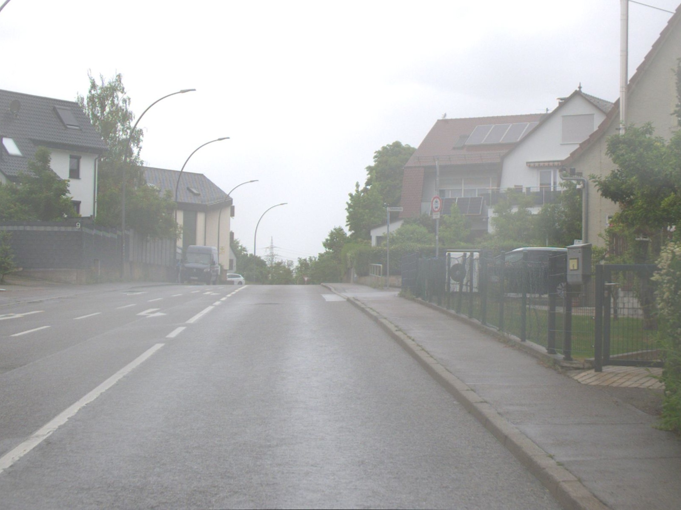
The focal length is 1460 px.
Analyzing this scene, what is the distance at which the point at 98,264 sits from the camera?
63891 millimetres

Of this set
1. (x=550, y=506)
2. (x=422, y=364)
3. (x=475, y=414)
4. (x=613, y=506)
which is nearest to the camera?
(x=613, y=506)

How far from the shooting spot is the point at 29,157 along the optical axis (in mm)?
79559

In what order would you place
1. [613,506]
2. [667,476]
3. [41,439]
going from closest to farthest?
[613,506] → [667,476] → [41,439]

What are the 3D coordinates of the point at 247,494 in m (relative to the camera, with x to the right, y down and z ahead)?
(-0.54, 1.39, 8.47)

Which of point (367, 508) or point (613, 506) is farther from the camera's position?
point (367, 508)

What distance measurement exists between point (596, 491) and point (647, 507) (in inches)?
21.3

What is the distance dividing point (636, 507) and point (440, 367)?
8.49 metres

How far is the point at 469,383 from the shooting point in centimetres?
1400

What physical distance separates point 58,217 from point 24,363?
46513mm

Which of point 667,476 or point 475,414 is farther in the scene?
point 475,414

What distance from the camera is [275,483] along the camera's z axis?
29.2 feet

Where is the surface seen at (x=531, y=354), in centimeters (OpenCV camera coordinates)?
(225, 116, 1725)

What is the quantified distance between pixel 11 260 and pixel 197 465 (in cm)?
5086

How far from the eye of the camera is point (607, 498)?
7.82m

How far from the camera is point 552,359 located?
53.8 feet

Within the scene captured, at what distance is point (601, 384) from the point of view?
1398cm

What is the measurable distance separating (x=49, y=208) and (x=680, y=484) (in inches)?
2317

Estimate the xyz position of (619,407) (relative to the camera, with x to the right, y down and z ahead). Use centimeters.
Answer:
(229, 124, 1200)

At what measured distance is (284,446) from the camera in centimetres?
1041

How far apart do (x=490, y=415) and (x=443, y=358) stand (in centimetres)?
534

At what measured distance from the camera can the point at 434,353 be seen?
1784 centimetres

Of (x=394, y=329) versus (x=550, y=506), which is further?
(x=394, y=329)
